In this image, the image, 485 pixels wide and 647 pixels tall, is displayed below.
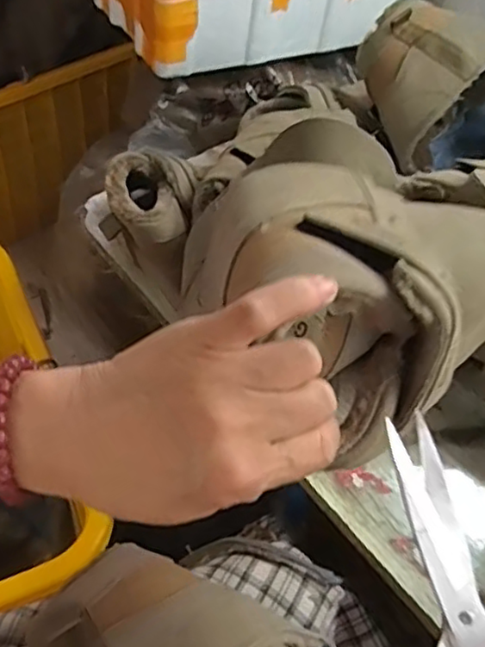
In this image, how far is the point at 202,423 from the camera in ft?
0.772

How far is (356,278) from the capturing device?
27.1cm

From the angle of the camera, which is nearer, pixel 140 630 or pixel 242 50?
pixel 140 630

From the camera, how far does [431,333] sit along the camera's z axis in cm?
27.9

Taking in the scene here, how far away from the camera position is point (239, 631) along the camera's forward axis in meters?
0.352

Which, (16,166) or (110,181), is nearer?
(110,181)

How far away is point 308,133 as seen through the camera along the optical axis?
0.498m

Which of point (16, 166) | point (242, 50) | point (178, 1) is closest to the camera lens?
point (178, 1)

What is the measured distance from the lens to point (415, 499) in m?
0.257

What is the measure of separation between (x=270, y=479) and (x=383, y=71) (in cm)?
52.6

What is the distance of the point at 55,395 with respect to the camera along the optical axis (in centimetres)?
25.9

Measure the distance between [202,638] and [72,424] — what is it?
0.171 meters

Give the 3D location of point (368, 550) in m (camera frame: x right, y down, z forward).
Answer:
(0.096, 0.176, 0.500)

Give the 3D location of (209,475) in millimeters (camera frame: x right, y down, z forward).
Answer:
(-12, 56, 234)

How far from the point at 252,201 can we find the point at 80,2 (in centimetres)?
103.1

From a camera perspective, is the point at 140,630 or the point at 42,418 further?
the point at 140,630

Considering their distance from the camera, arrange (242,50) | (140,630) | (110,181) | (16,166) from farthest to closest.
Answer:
(16,166) > (242,50) > (110,181) > (140,630)

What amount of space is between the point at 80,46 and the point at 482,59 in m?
0.857

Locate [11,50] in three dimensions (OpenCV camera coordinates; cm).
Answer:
(-43.4, -51.2, 116.1)

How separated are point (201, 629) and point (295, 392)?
0.181 metres

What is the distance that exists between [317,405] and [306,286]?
4.9 centimetres

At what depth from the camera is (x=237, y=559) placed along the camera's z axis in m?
0.500

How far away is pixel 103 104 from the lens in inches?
51.97
